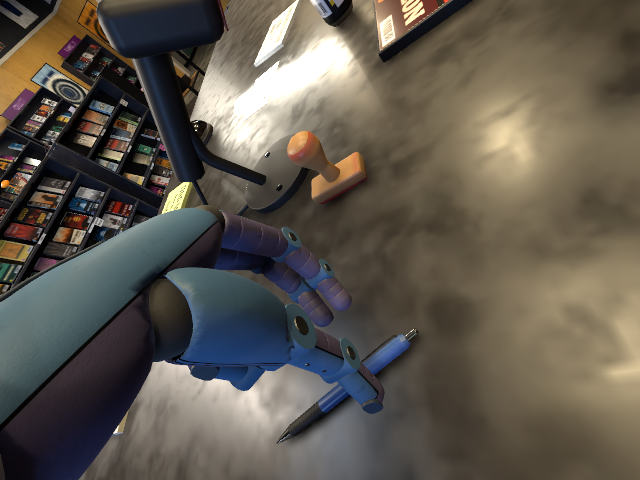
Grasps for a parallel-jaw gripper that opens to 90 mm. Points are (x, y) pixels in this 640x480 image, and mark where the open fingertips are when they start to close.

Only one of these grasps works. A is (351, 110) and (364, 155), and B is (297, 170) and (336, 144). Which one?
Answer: B

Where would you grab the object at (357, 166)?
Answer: [[293, 177], [342, 139]]

